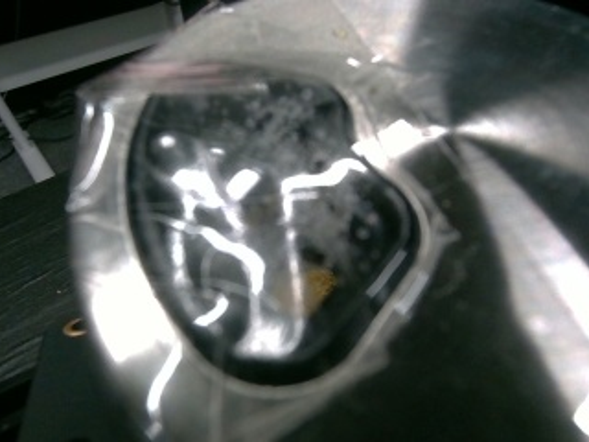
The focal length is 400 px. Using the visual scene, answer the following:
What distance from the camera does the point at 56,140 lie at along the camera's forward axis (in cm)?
283.6

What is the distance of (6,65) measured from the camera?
2480mm

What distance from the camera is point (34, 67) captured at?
8.468 feet

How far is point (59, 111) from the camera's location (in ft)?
10.168

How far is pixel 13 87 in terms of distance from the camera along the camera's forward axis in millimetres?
2570

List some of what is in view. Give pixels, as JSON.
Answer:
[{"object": "lid", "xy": [508, 229]}]

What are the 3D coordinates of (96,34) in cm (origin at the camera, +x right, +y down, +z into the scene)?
(-137.4, -129.8, 278.5)

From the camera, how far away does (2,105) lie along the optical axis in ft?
8.385

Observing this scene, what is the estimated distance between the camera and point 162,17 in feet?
9.845

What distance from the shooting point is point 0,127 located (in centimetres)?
278.1
